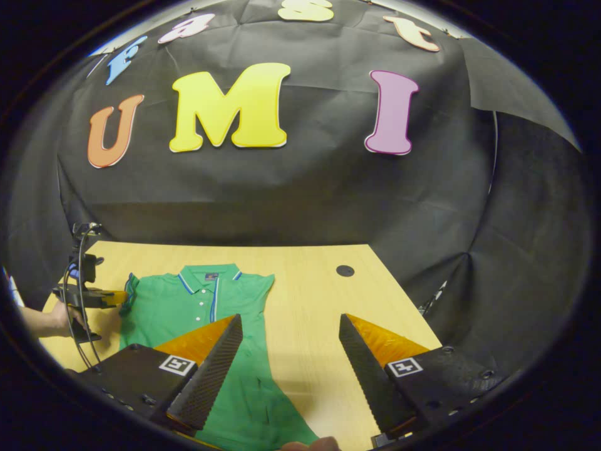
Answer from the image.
(1) Does point (261, 265) sit beyond the 90 cm mark from the camera?
Solution: no
(2) Under 10 cm from the camera, point (222, 322)?
Solution: no
(3) Camera distance of point (342, 349) (cm)? Number only.
Solution: 32.3
(4) Find the distance between point (261, 265) and point (366, 114). Answer in cm. Number only.
Solution: 58.2
(5) At what distance from the camera does point (318, 328) appear (cm)? Number only.
Solution: 37.5
(6) How much distance separates the camera from point (366, 114) (cm)? Number only.
Solution: 46.3
(7) How much is the distance from point (342, 349) to point (318, 328) (cm)? Number only.
Solution: 7.7
(8) How far is point (228, 294) from me, looking through this camera (cm)? Number only.
Solution: 43.9
